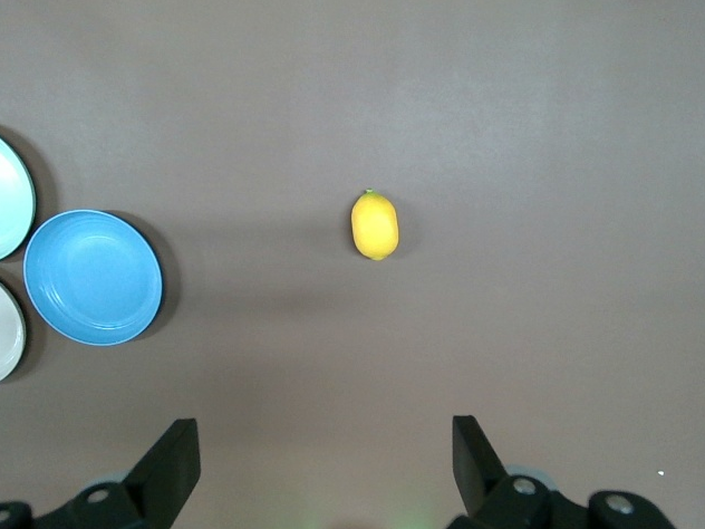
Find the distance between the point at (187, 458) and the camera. The camera is 14.1cm from the point at (187, 458).
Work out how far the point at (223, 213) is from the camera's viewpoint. I'd say 60.4cm.
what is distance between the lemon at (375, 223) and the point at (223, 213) The distance is about 22.0cm.
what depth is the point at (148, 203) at It's 60.5cm away.
